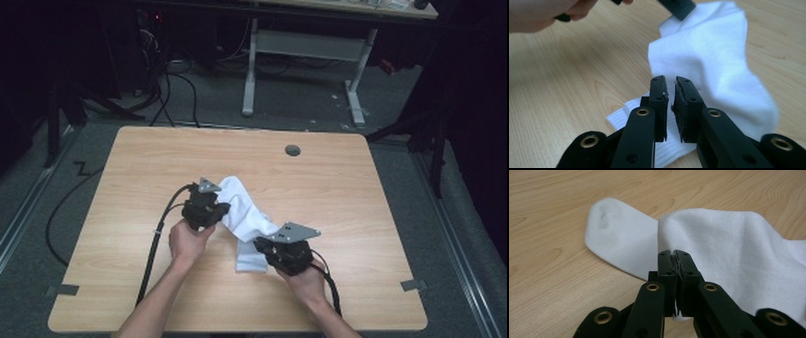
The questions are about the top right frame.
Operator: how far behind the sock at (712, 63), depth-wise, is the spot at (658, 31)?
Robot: About 5.0 in.
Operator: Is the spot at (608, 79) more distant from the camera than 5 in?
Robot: Yep.
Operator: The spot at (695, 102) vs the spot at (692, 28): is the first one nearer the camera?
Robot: Yep.
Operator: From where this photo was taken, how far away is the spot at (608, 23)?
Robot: About 10.8 in.
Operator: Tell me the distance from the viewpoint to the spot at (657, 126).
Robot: About 3.1 in.
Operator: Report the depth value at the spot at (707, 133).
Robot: About 2.6 in.
